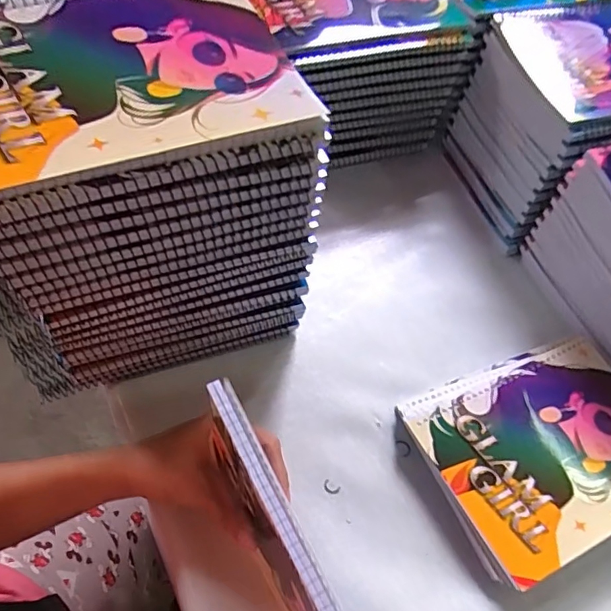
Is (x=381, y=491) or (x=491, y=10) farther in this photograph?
(x=491, y=10)

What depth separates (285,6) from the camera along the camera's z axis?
544mm

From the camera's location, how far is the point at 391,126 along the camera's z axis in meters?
0.61

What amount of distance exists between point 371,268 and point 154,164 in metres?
0.28

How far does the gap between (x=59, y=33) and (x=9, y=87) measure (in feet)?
0.17

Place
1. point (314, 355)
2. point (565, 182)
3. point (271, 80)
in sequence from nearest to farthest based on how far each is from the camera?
point (271, 80)
point (314, 355)
point (565, 182)

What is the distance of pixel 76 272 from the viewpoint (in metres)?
0.31

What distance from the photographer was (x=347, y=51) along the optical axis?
0.53 metres

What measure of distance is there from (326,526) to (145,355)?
0.20 meters

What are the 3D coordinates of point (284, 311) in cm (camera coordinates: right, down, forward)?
(-2.0, 1.2, 44.2)

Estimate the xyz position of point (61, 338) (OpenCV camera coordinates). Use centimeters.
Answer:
(-16.8, 2.6, 34.7)

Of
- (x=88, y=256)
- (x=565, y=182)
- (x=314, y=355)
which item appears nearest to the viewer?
(x=88, y=256)

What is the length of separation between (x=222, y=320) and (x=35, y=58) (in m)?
0.20

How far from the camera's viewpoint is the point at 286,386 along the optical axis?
44.3 cm

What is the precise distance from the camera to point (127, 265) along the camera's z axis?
32.5 cm

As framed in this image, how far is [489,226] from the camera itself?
0.58 m

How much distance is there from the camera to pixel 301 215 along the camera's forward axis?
0.36m

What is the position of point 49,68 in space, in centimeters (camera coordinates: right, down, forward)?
(-14.2, -12.3, 31.2)

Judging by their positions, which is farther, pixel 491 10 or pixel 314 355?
pixel 491 10

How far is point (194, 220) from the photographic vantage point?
322mm

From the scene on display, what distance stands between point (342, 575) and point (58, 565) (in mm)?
292

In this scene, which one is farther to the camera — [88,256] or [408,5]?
[408,5]

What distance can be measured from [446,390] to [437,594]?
0.545 ft
